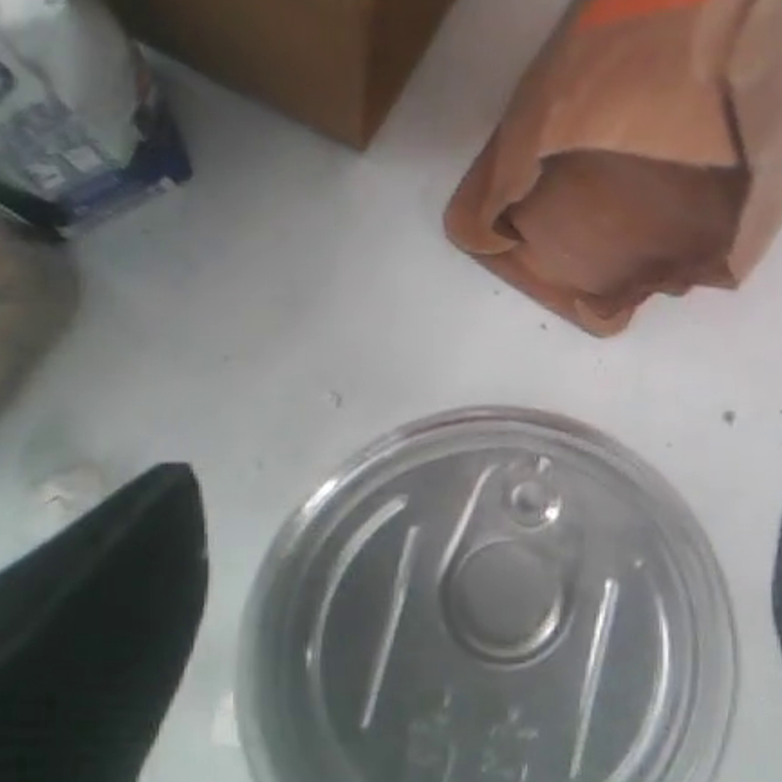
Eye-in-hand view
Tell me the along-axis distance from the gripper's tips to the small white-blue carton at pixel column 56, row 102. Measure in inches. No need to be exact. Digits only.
3

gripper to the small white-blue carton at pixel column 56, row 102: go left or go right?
left

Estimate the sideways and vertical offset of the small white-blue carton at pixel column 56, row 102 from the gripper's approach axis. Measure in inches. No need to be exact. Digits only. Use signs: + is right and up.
(-4, 2)

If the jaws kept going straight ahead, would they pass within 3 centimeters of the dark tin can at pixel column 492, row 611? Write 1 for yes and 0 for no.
1

